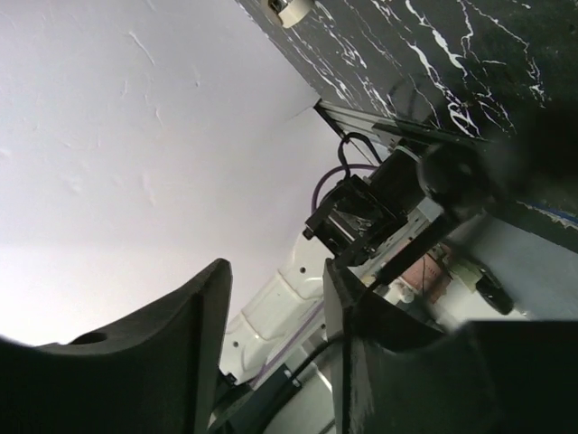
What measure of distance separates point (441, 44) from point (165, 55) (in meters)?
0.503

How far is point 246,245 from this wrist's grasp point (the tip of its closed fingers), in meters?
0.624

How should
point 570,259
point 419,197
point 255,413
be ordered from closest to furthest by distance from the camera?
point 570,259, point 419,197, point 255,413

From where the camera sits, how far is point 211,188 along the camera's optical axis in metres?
0.713

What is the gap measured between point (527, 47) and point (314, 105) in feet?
1.781

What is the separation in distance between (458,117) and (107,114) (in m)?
0.544

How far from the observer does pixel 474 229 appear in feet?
1.757

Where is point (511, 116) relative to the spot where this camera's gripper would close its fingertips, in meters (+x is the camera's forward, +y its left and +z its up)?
(0.085, -0.141, 0.080)

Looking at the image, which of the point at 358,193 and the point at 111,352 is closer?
the point at 111,352

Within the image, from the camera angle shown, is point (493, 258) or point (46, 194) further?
point (46, 194)

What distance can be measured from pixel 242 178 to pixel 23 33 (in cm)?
38.7

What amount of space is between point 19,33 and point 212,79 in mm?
277

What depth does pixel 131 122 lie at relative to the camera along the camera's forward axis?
64.3 centimetres

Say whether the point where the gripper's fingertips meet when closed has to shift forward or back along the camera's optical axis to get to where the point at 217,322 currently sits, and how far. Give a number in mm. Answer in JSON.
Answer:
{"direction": "back", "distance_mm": 21}

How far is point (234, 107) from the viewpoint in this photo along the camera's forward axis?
67.1cm

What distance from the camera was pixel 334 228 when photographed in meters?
0.414

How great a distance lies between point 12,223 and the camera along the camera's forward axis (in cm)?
65.5

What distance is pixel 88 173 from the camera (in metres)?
0.656

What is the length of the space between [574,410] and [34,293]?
83.7 cm

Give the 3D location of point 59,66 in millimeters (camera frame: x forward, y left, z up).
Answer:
(593, 346, 226)

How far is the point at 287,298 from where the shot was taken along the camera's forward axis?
1.409ft

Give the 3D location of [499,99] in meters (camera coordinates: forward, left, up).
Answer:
(0.231, -0.126, 0.070)

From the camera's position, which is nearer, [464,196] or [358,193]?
[464,196]

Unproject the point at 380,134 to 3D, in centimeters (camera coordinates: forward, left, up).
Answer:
(50.5, -11.9, 10.7)

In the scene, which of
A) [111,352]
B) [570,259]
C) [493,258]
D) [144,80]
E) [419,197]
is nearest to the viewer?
[111,352]

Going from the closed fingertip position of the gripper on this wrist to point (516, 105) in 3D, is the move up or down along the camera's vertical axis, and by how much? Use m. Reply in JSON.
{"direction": "up", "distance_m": 0.083}

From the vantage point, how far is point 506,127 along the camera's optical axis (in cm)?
25.1
